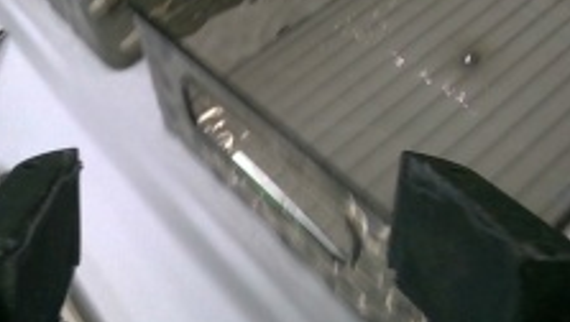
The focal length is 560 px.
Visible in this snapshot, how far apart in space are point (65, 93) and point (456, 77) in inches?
7.40

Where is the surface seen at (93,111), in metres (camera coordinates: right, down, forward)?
(-0.094, -0.025, 0.262)

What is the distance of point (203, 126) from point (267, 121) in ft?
0.194

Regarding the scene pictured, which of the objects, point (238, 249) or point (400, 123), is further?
point (400, 123)

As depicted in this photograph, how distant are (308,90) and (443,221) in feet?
0.602

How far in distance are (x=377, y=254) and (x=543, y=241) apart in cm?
8.7

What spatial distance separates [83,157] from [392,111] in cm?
14.2

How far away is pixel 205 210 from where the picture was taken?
0.233m

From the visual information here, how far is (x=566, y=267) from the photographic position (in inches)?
2.87

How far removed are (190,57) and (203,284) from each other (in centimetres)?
8.9

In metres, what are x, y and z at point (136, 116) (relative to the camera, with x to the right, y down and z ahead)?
(-0.071, -0.022, 0.260)

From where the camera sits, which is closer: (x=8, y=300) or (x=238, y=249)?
(x=8, y=300)

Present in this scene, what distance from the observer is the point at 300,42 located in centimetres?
28.6

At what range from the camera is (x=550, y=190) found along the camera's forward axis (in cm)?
24.0

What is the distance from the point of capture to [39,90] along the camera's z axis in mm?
270

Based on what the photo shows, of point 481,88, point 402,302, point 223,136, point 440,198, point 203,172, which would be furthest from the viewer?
point 481,88

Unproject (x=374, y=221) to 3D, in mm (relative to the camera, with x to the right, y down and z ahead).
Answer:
(22, 15, 150)

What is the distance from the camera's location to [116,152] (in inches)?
9.79

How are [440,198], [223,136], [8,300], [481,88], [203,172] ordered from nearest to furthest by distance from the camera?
[8,300] → [440,198] → [223,136] → [203,172] → [481,88]

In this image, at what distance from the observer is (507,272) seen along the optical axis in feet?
0.248

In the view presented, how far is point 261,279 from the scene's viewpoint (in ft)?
0.711

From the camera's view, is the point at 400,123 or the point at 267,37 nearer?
the point at 400,123

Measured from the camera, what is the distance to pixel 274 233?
22.7 centimetres
